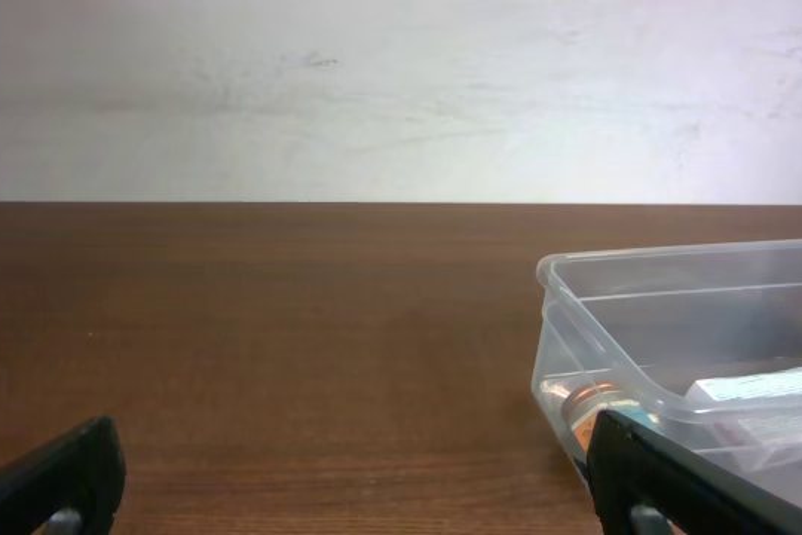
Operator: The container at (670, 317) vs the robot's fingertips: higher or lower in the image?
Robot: higher
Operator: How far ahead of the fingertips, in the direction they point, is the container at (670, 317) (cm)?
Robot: 21.5 cm
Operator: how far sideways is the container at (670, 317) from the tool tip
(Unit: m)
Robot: 0.217 m to the right
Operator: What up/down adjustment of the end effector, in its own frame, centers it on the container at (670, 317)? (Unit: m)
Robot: 0.105 m down
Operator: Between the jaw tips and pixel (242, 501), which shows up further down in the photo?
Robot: pixel (242, 501)
